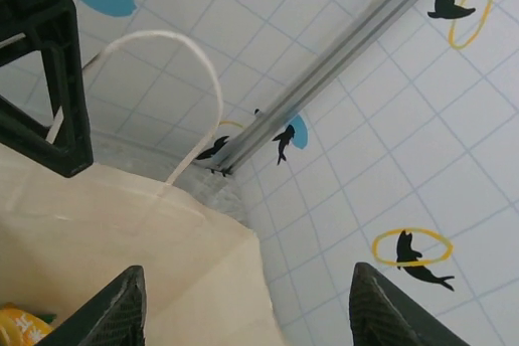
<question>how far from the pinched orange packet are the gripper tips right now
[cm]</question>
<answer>Approximately 26.4 cm</answer>
